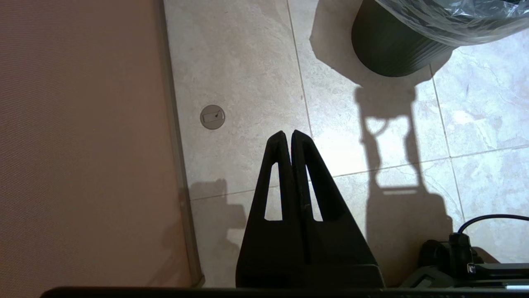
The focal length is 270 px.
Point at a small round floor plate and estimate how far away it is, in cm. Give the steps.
Location: (213, 116)
Endpoints: (200, 117), (225, 117)
Span in the image = 225 - 200 = 25 px
Physical span ≈ 5.9 cm
Depth = focal length × physical span / span in the image = 270 × 5.9 / 25 = 63.7 cm
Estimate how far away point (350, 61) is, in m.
0.631
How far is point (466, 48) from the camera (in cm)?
62.3
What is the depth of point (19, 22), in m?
0.247
